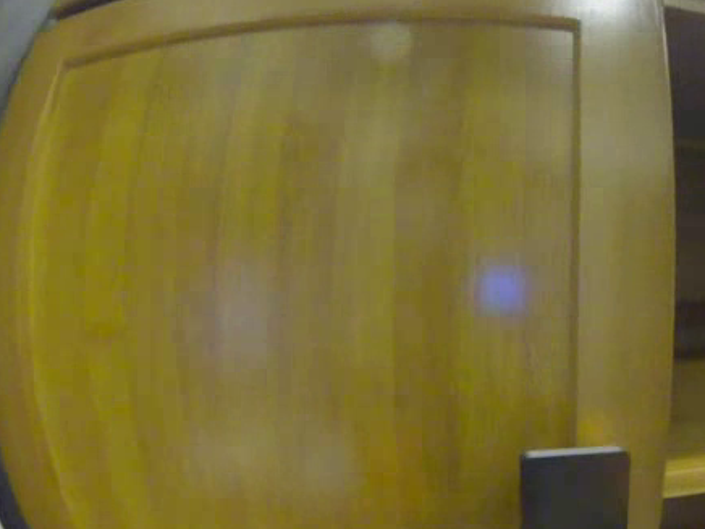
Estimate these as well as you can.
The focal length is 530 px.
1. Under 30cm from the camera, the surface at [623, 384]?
Yes
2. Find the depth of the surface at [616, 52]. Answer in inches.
6.1in
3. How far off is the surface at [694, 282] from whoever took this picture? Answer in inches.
18.9in
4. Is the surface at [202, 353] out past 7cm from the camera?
Yes
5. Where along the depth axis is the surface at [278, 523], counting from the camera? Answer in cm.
16.8cm
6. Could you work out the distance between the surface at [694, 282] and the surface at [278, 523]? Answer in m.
0.522m
